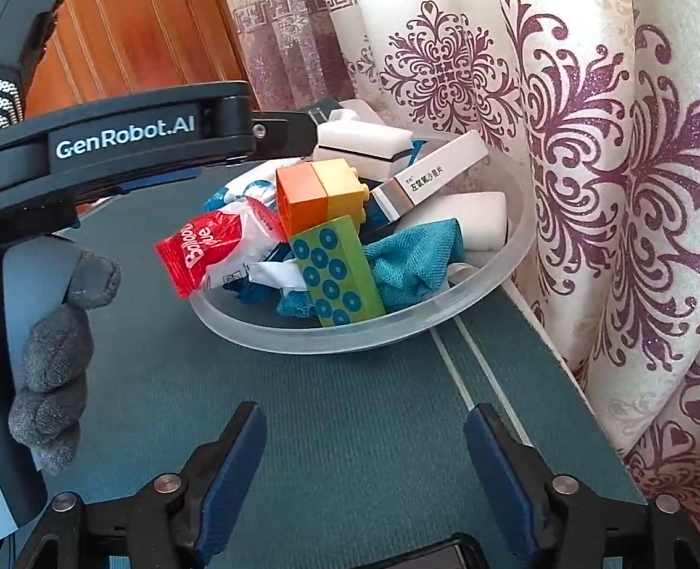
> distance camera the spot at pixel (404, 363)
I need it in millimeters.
179 mm
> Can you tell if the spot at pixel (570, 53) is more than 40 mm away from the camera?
yes
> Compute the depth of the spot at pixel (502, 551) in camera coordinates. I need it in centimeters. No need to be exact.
10 cm
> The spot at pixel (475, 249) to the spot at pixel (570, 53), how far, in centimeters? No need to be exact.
11 cm
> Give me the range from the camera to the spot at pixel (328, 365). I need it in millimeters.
190 mm
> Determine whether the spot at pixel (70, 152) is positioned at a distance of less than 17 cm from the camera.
yes
